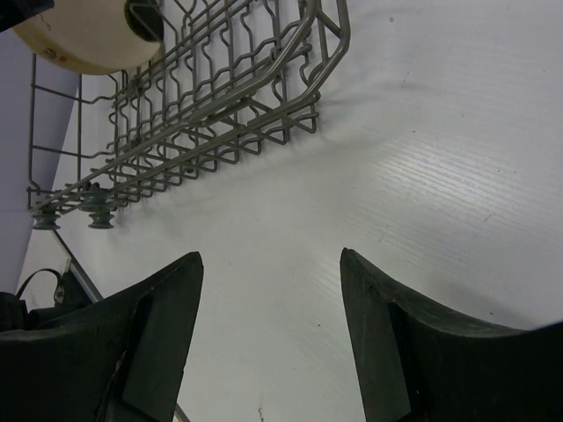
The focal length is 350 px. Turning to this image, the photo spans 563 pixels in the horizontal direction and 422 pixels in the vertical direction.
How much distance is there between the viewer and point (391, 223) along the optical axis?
0.749ft

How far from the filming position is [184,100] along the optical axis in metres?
0.38

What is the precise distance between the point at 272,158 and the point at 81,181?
0.18 metres

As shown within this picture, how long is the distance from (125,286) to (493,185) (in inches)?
16.14

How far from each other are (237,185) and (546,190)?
0.23m

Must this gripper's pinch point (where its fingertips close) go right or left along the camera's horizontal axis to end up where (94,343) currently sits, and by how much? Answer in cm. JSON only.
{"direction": "left", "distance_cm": 3.0}

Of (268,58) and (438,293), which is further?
(268,58)

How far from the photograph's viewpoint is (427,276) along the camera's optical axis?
211 mm

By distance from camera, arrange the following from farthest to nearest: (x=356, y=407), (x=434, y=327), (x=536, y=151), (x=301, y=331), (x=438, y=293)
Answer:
(x=301, y=331) → (x=356, y=407) → (x=438, y=293) → (x=536, y=151) → (x=434, y=327)

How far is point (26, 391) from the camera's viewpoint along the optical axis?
0.173ft

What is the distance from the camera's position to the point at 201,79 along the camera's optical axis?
1.200 ft

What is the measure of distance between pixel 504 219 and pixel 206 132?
27.2 centimetres

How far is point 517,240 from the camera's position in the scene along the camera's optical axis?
0.18m

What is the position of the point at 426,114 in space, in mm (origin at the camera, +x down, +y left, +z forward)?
(-63, -91, 221)

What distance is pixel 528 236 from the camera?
182 millimetres

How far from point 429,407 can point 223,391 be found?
0.945 feet

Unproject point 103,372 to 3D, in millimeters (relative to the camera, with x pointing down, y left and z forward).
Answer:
(31, 36, 68)

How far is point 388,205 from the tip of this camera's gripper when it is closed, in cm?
11.4

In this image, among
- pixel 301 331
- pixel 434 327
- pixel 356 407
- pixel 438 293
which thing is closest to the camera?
pixel 434 327

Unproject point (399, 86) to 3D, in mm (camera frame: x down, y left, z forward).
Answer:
(-86, -79, 233)

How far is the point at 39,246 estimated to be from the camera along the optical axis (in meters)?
0.63

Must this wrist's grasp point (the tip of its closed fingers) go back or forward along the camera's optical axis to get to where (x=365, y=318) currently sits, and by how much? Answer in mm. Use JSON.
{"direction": "back", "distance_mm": 44}

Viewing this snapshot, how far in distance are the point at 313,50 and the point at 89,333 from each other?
26.9cm

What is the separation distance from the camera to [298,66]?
28.5 centimetres

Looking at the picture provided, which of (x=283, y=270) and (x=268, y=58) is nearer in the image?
(x=283, y=270)

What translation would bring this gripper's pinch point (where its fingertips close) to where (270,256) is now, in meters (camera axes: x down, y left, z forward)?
(0.016, 0.005, 0.141)

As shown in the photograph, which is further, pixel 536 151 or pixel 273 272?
pixel 273 272
